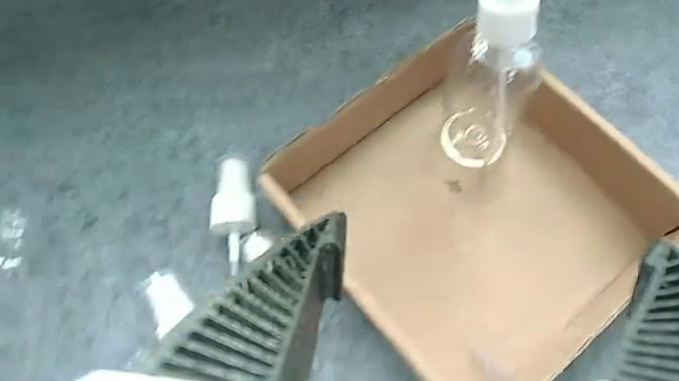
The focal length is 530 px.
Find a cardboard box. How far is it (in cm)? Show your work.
Location: (488, 272)
Edge pixels: (374, 86), (598, 332)
Size in pixels = √((598 − 374)² + (332 − 86)²) = 333 px
True size ≈ 16.0 cm
Depth = focal length × true size / size in pixels = 530 × 16.0 / 333 = 25.5 cm
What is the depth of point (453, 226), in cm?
29.2
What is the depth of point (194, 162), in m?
0.307
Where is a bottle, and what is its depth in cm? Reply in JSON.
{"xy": [494, 72], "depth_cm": 22.8}
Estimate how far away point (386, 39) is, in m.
0.352
